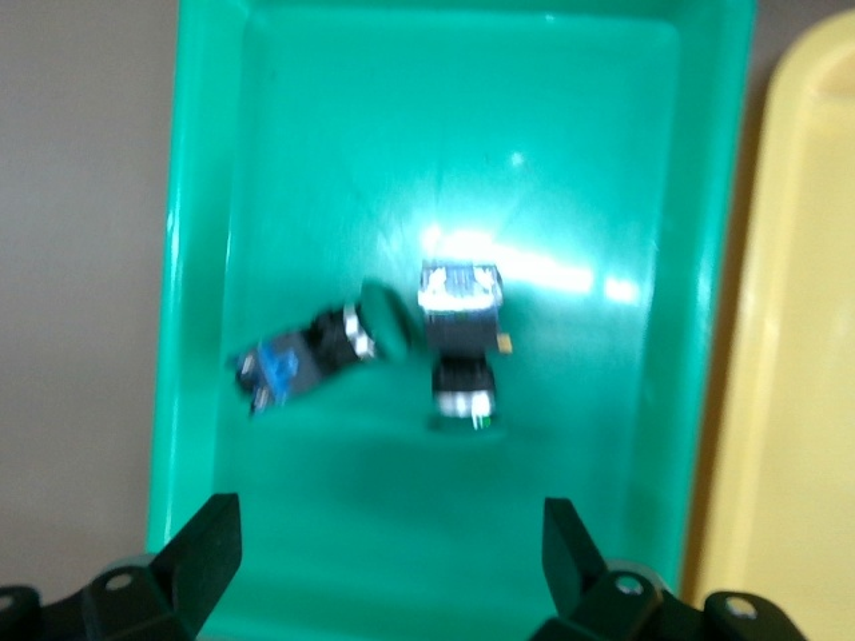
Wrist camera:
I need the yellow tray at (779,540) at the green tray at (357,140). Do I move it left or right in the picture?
Left
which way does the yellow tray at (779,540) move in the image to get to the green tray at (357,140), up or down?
Up
